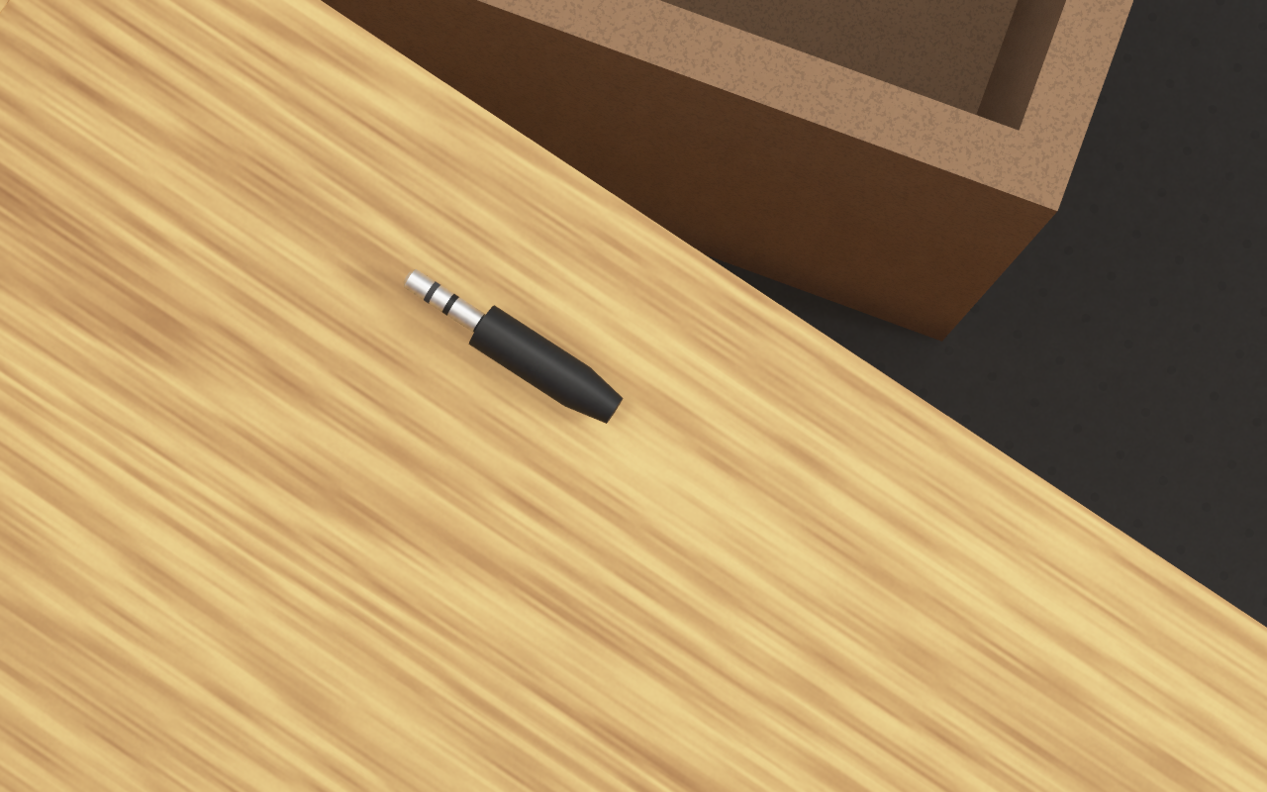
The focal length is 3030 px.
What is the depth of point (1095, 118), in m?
0.79
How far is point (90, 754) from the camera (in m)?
0.47
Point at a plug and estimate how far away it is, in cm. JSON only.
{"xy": [523, 351], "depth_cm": 47.2}
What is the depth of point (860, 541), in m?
0.48
